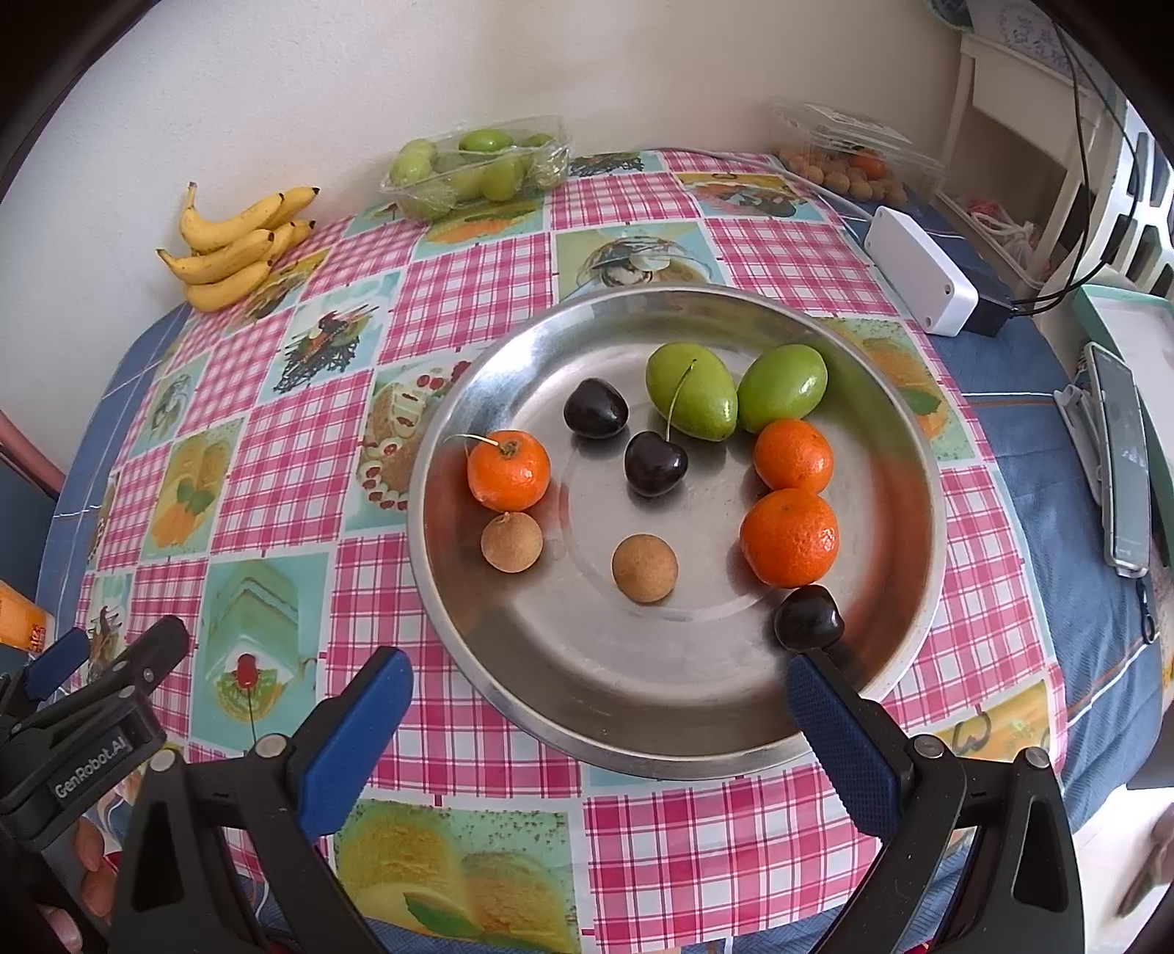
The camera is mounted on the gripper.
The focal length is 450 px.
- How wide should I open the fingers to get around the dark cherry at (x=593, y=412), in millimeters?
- About 29 millimeters, judging by the image.
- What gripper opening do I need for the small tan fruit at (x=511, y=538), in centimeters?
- Close to 2.6 centimeters.
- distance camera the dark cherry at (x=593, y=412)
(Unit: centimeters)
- That's 20.9 centimeters.
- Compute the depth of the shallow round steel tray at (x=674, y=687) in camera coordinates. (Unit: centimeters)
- 16.9 centimeters.
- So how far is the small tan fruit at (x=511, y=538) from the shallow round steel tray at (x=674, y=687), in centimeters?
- Looks like 9.0 centimeters.
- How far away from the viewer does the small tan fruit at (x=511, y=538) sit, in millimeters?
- Roughly 185 millimeters.
